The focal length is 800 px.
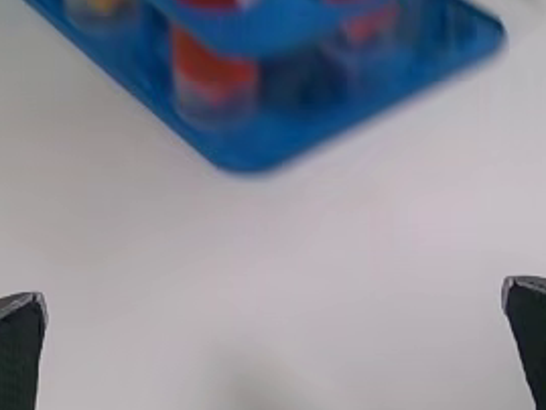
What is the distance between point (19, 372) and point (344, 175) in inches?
6.33

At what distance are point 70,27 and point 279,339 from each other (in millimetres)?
155

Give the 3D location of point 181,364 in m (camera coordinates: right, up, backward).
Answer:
(-0.022, -0.038, -0.187)

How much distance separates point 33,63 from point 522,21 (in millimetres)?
172

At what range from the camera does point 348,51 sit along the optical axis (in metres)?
0.26

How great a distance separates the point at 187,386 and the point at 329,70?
0.13m

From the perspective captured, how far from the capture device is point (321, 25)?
238mm

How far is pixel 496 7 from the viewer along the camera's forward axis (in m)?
0.31

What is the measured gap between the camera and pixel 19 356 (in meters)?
0.09

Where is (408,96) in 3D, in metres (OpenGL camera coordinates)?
(0.043, 0.034, -0.265)

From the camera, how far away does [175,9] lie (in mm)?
234

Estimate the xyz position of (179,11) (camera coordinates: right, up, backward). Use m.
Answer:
(-0.027, 0.054, -0.234)

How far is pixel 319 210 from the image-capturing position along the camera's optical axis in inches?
9.01

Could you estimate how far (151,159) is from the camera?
245 millimetres

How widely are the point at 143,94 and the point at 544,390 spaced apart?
19.3cm

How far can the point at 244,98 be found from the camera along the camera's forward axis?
0.817ft

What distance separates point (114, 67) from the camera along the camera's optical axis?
0.27 meters
